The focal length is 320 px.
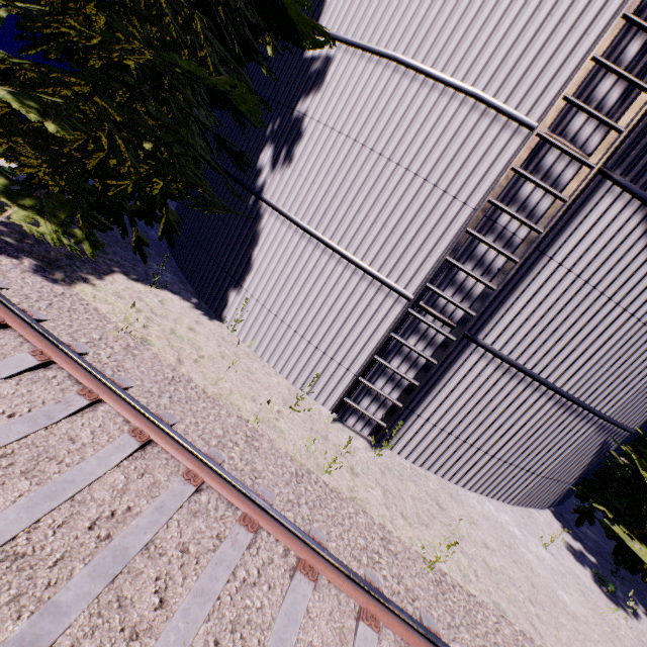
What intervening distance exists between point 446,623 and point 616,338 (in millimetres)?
5293

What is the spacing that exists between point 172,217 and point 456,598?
9828 mm

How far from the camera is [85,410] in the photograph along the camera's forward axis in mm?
3604

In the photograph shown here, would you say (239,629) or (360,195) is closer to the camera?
(239,629)

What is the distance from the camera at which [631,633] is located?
5797mm

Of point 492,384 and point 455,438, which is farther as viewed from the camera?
point 455,438

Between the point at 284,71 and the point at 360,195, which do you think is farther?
the point at 284,71

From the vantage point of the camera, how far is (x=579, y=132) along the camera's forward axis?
4742 millimetres

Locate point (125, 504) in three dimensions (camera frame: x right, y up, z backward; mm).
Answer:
(-1848, -1697, -3025)

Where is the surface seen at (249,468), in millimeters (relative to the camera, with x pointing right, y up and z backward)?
(-947, -1848, -4121)

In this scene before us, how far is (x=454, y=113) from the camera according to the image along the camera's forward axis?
510cm

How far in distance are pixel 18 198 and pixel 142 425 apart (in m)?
4.57

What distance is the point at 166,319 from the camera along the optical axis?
6227mm

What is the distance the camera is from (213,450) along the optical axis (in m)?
4.04

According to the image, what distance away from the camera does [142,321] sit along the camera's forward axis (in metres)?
5.77

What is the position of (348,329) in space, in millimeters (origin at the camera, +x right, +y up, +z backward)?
(474, -106, -6191)

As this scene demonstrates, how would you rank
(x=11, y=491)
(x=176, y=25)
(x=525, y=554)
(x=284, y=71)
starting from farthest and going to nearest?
(x=284, y=71)
(x=525, y=554)
(x=176, y=25)
(x=11, y=491)

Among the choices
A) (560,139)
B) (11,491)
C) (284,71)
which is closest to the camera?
(11,491)

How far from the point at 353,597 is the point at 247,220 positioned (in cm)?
652

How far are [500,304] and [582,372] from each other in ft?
7.01

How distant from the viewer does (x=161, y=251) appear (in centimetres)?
890

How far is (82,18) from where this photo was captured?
5.43 meters

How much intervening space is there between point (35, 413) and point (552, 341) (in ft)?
24.2
